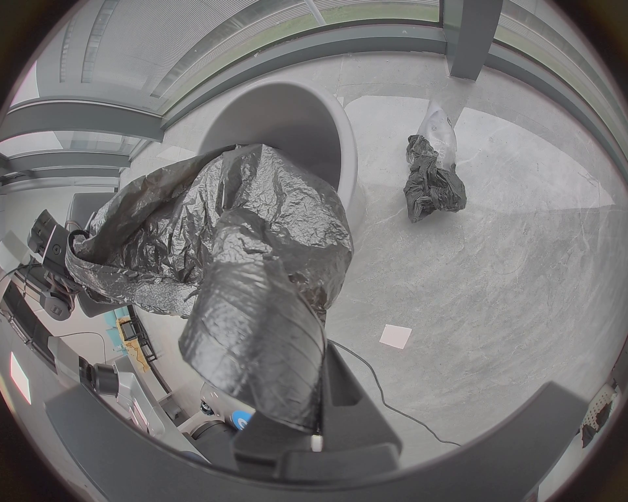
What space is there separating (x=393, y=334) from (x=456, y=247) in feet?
0.74

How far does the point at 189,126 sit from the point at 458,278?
114.9cm

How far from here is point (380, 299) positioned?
1.130 feet

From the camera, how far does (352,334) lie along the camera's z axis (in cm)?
38.2

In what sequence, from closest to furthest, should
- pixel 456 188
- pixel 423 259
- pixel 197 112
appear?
pixel 456 188 < pixel 423 259 < pixel 197 112

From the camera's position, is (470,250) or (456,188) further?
(470,250)

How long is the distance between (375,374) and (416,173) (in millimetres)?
463

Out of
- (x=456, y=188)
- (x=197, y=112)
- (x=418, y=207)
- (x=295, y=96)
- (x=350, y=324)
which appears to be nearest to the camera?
(x=295, y=96)

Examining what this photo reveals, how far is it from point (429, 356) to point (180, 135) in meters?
1.32

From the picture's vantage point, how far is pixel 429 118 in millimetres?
193

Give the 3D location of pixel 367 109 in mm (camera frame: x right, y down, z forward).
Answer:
(118, -312, 296)

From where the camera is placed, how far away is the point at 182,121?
620 mm

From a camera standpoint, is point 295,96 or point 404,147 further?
point 404,147

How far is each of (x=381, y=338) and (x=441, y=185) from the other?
0.33 meters

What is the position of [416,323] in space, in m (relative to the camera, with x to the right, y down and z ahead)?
(0.220, 0.154, 0.315)

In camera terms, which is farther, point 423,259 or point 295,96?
point 423,259

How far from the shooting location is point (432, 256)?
290mm

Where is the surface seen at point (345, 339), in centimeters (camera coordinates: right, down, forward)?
(7.8, 21.6, 39.1)

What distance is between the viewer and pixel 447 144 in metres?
0.19

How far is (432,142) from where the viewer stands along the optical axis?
203 millimetres

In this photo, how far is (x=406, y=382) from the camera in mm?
334

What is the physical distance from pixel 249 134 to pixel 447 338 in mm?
528

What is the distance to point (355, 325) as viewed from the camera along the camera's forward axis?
0.38m
